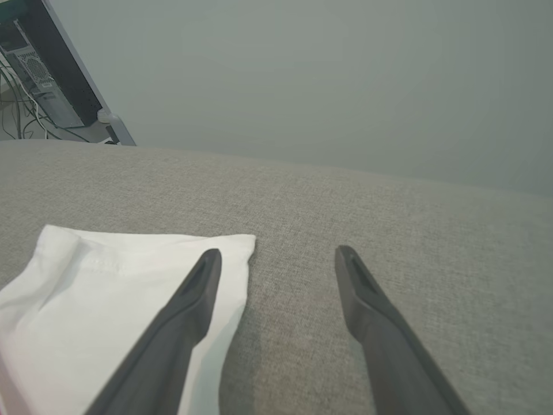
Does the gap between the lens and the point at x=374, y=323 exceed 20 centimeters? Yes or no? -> No
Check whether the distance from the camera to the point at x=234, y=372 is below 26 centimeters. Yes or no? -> Yes
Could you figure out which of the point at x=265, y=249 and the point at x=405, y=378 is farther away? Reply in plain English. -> Of the point at x=265, y=249 and the point at x=405, y=378, the more remote from the camera is the point at x=265, y=249.
